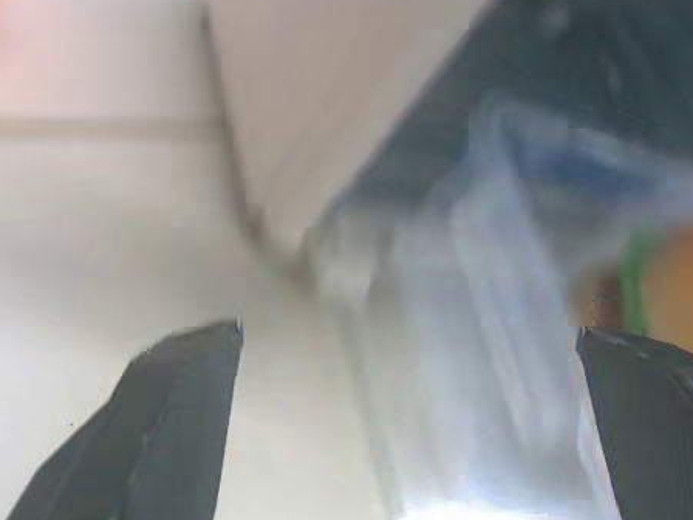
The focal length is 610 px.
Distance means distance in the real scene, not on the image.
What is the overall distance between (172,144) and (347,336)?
0.10 metres

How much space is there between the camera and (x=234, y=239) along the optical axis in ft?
0.74

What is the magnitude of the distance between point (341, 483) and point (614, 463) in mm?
125

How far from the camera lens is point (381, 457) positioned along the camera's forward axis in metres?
0.20

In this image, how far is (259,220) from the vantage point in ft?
0.74

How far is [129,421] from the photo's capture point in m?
0.07

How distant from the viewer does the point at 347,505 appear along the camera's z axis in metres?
0.19

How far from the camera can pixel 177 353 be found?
82mm

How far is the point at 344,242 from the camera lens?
0.24m

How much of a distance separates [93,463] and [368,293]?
0.17 m

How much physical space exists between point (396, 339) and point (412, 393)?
0.02 m

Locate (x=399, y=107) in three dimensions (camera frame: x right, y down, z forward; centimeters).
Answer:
(1.4, -3.9, 16.0)

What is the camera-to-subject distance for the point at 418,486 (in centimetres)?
20.4

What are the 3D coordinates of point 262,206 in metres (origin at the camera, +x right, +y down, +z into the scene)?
(-0.030, -0.019, 0.220)

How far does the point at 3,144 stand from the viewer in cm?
20.8

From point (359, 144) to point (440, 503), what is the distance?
12.3cm

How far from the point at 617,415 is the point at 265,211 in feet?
0.51

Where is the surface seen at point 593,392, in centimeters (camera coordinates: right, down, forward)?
(3.9, 2.1, 9.4)
